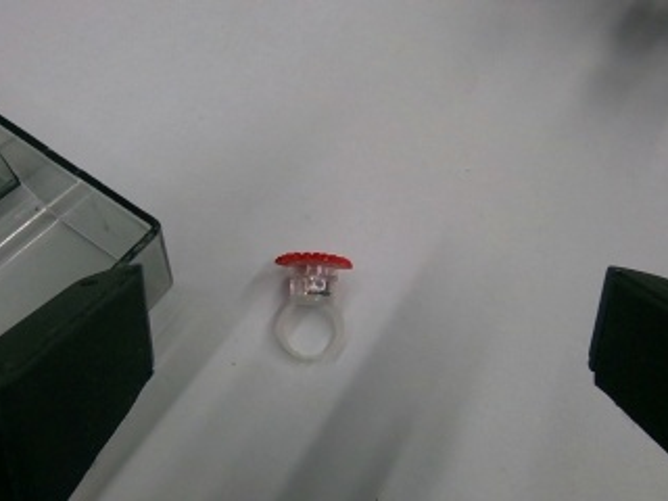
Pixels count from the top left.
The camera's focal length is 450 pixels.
[INFO] camera-to-spot at pixel (201, 428) distance: 4.9 in
[INFO] the spot at pixel (416, 53) / the spot at pixel (138, 355) distance: 7.6 in
[INFO] range the spot at pixel (30, 364) to the spot at pixel (201, 428): 3.1 in
[INFO] the spot at pixel (656, 474) behind the spot at pixel (138, 355) (depth): 2.5 in
[INFO] camera range to the spot at pixel (72, 69): 6.9 in
